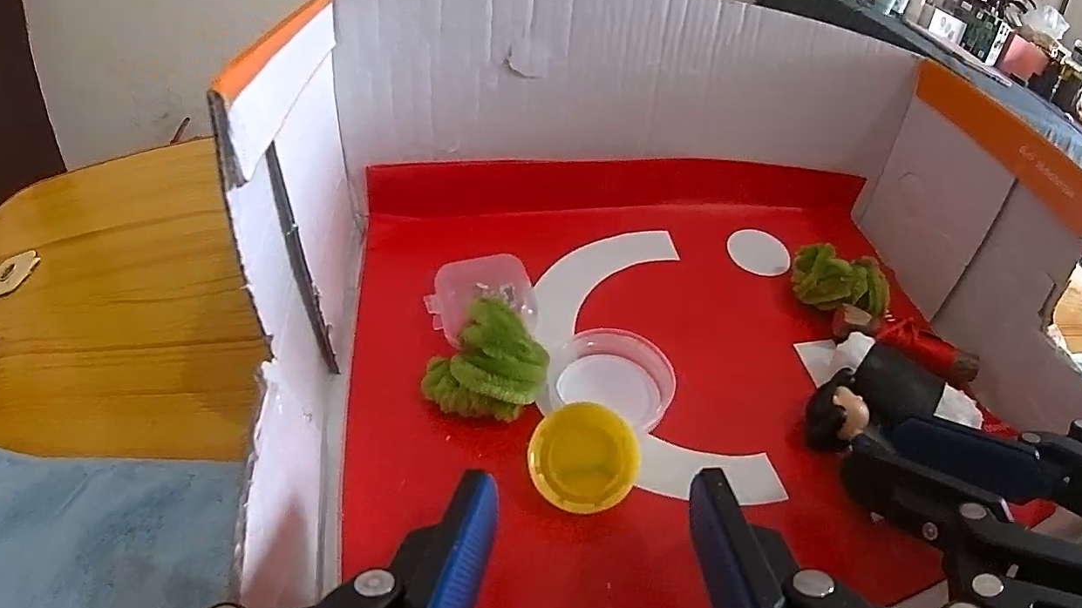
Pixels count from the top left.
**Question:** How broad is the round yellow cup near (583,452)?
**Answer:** About 3 cm.

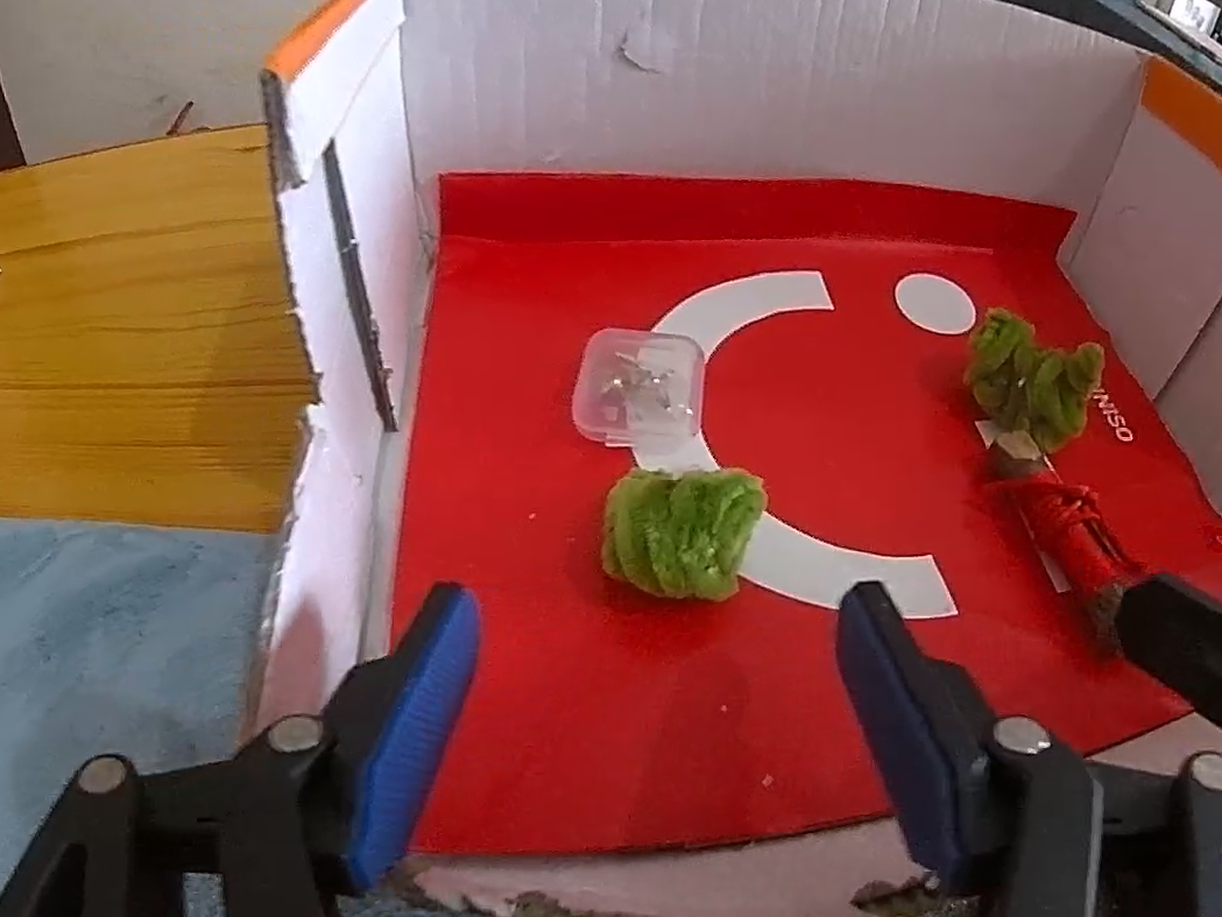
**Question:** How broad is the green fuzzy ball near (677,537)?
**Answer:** About 3 cm.

